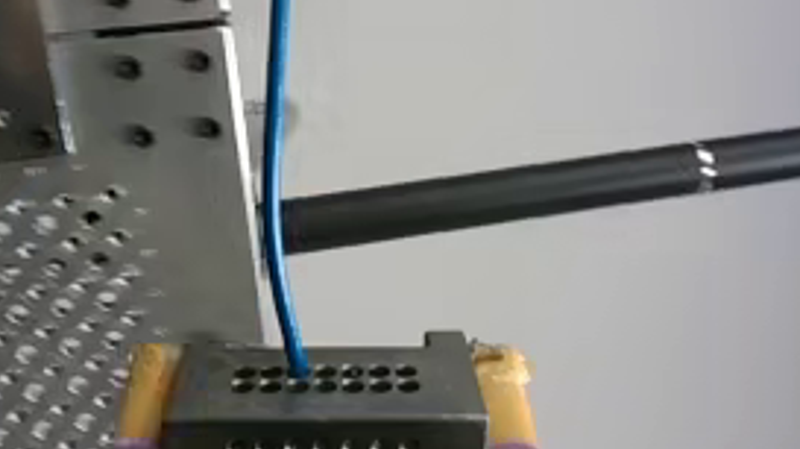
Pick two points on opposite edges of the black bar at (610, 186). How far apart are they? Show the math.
Real size ~ 2.5 cm
Opposite edges: (607, 157), (613, 204)
Apparent size = sqrt((613 - 607)**2 + (204 - 157)**2) = 47 px
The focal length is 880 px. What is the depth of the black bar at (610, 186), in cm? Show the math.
Depth = focal length * real size / apparent size = 880 * 2.5 / 47 = 46.8 cm
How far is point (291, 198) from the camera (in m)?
0.444
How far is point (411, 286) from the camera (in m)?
0.468
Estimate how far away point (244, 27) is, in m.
0.404
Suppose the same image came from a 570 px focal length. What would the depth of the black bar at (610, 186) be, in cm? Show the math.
Depth = focal length * real size / apparent size = 570 * 2.5 / 47 = 30.3 cm
